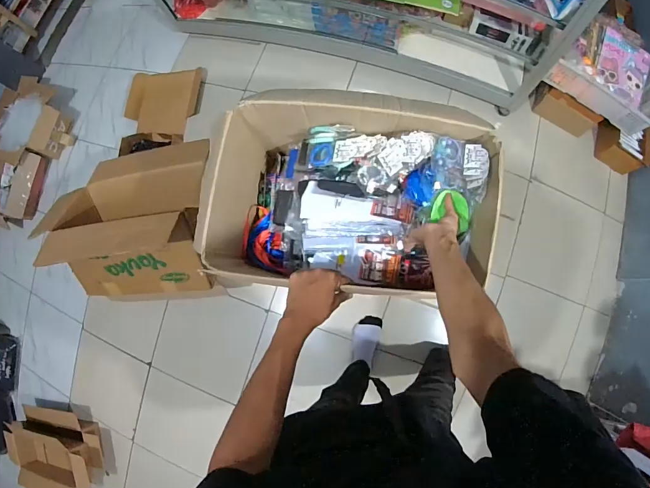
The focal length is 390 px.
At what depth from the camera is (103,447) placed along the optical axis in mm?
1312

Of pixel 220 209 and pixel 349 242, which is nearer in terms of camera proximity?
pixel 220 209

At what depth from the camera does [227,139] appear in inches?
24.85

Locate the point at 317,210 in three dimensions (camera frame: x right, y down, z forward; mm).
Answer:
(-15, -66, 747)

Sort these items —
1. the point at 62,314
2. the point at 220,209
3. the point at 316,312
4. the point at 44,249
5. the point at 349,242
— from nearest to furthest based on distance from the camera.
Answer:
the point at 316,312
the point at 220,209
the point at 349,242
the point at 44,249
the point at 62,314

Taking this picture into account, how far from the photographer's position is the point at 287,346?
19.35 inches

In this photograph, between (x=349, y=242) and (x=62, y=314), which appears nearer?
(x=349, y=242)

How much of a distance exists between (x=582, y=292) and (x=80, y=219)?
5.906 feet

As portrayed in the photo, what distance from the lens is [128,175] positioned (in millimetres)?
1092

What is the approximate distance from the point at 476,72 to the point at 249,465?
1.378 metres

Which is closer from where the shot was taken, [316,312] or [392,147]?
[316,312]

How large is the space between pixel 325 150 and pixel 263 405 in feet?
1.618

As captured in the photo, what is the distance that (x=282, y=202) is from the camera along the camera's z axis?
81.4 cm

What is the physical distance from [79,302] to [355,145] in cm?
140.3

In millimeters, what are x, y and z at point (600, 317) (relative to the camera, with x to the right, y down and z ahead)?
(1161, 294, 1285)

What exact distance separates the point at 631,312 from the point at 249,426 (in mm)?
1504

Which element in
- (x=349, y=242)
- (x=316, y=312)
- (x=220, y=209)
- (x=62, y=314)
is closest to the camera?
(x=316, y=312)

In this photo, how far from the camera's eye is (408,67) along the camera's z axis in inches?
51.36

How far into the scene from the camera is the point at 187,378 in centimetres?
138.7

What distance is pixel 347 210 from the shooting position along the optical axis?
0.736 metres

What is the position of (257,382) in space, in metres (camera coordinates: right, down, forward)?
(-0.082, 0.170, 0.447)

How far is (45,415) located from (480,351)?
73.72 inches

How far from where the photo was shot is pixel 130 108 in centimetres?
146.6
